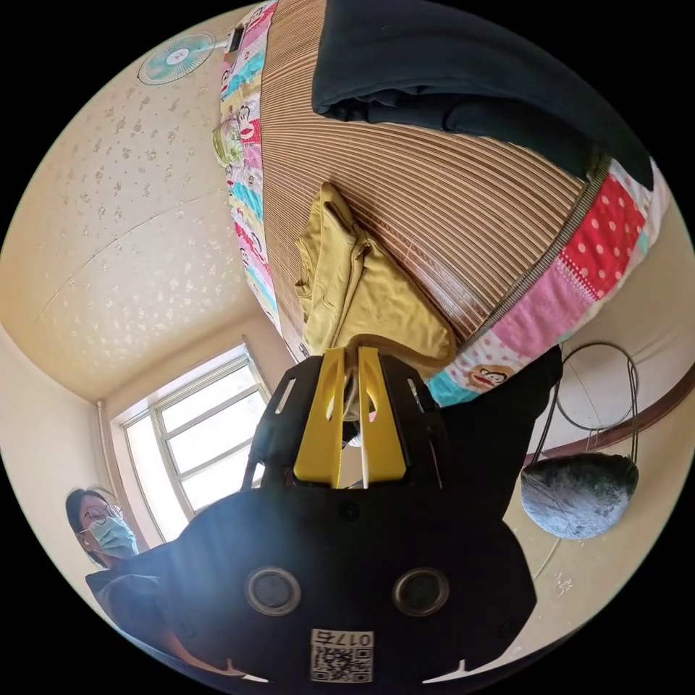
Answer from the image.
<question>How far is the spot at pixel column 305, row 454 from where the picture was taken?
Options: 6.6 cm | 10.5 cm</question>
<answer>6.6 cm</answer>
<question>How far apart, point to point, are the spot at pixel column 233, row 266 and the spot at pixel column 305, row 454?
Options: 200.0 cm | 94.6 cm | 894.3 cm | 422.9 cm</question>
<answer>200.0 cm</answer>
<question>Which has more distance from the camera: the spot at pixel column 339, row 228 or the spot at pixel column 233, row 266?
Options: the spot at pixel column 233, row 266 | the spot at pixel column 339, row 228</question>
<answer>the spot at pixel column 233, row 266</answer>
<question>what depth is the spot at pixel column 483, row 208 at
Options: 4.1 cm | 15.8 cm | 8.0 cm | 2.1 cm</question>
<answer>15.8 cm</answer>
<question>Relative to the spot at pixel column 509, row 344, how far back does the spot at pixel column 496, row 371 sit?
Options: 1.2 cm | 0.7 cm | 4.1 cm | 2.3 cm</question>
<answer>4.1 cm</answer>
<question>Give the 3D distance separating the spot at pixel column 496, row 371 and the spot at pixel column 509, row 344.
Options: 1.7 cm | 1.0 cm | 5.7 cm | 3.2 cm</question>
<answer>5.7 cm</answer>
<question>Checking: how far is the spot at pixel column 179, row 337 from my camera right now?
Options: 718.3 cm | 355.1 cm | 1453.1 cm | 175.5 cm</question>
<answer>175.5 cm</answer>
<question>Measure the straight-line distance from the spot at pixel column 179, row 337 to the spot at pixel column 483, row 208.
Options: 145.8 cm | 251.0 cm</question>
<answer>251.0 cm</answer>
